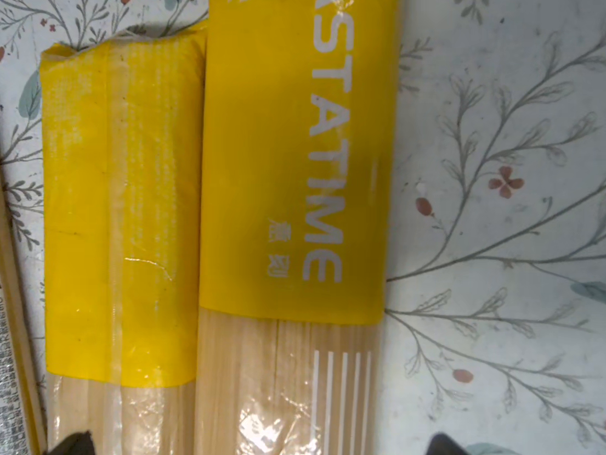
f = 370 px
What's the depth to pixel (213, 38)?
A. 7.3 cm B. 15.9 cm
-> B
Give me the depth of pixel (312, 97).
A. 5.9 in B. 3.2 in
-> A
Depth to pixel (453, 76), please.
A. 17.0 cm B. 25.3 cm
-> A
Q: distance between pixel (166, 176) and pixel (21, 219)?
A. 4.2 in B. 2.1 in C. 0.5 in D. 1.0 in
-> A
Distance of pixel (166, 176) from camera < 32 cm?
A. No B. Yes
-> B
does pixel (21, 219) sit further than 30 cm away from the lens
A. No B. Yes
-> A
